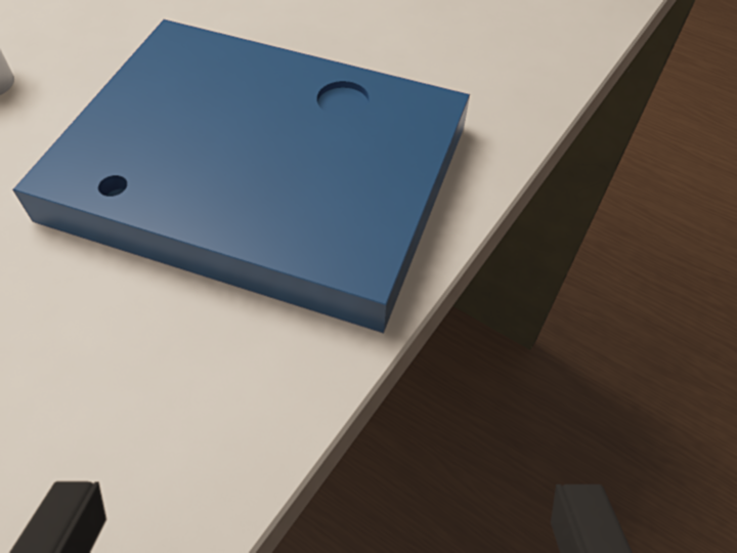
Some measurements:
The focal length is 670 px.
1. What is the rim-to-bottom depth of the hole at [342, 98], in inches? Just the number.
0.2
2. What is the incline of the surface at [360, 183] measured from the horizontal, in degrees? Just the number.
0
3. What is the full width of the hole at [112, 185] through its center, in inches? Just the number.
0.6
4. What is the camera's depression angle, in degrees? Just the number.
55
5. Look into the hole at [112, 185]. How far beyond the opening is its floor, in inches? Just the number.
0.4
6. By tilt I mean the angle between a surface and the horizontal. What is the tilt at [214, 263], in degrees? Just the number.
90
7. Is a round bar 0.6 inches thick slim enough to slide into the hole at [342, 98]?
Yep.
